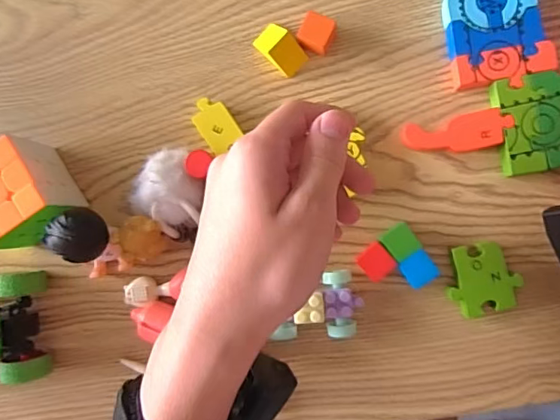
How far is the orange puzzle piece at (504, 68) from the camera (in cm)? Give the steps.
Endpoints: (451, 77), (558, 57)
Real size: about 7.3 cm
Apparent size = sqrt((558 - 451)^2 + (77 - 57)^2) = 109 px
Focal length: about 490 px
Distance from the camera = focal length * real size / apparent size = 490 * 7.3 / 109 = 32.8 cm
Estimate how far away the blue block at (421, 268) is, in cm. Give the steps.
Endpoints: (409, 255), (429, 283)
Real size: about 2.4 cm
Apparent size = sqrt((429 - 409)^2 + (283 - 255)^2) = 34 px
Distance from the camera = focal length * real size / apparent size = 490 * 2.4 / 34 = 34.6 cm
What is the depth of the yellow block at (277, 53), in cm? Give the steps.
Endpoints: (262, 30), (300, 68)
Real size: about 3.8 cm
Apparent size = sqrt((300 - 262)^2 + (68 - 30)^2) = 54 px
Distance from the camera = focal length * real size / apparent size = 490 * 3.8 / 54 = 34.5 cm
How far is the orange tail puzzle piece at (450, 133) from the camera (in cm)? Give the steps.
Endpoints: (402, 142), (514, 122)
Real size: about 7.8 cm
Apparent size = sqrt((514 - 402)^2 + (142 - 122)^2) = 114 px
Distance from the camera = focal length * real size / apparent size = 490 * 7.8 / 114 = 33.5 cm
